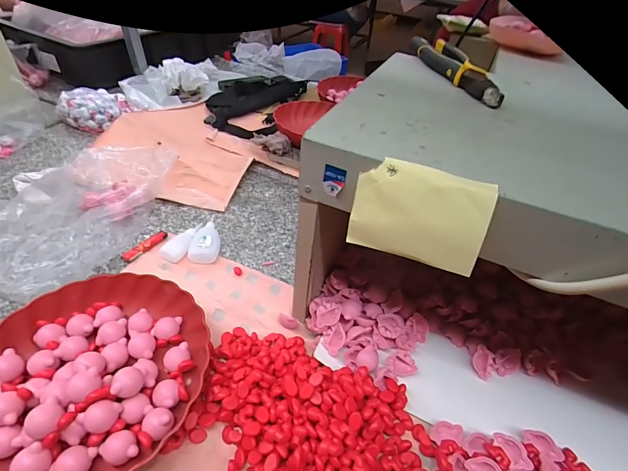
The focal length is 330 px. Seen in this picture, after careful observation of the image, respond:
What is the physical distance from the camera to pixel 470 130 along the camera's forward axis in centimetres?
31.2

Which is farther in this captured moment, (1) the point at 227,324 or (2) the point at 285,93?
(2) the point at 285,93

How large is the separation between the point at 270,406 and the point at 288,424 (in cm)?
2.7

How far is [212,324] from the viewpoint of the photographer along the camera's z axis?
451mm

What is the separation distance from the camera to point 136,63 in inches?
37.91

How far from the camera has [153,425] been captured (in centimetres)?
32.4

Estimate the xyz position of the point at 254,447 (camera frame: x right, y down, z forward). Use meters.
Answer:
(-0.060, 0.211, 0.330)

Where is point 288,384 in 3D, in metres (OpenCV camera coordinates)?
(-0.028, 0.163, 0.364)

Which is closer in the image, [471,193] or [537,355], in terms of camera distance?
[471,193]

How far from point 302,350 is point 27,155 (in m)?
0.724

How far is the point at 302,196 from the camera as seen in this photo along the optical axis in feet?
1.033

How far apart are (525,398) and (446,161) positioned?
12.77 inches

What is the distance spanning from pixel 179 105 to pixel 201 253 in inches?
23.39

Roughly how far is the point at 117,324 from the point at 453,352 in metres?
0.422

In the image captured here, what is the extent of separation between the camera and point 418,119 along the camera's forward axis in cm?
31.7

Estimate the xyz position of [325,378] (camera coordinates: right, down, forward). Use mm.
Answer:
(13, 162, 374)

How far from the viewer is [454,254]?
253 millimetres

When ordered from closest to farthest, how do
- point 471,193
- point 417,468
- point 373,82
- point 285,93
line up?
point 471,193 < point 417,468 < point 373,82 < point 285,93

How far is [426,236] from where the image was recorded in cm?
25.8

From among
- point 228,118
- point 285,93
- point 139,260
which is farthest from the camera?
point 285,93

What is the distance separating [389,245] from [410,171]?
60 mm

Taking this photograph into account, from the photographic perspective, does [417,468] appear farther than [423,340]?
No

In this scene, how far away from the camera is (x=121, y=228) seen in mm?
557
